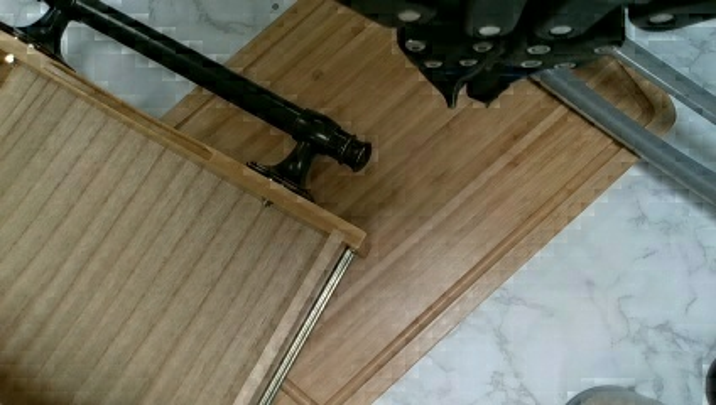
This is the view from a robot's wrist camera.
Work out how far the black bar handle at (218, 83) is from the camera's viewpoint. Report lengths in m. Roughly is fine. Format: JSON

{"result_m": 0.39}

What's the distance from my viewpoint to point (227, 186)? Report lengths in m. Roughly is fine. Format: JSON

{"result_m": 0.43}

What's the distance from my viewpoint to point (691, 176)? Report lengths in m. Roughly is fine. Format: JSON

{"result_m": 0.40}

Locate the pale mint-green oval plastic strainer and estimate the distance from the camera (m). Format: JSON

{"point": null, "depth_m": null}

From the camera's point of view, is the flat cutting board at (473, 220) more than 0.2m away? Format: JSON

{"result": true}

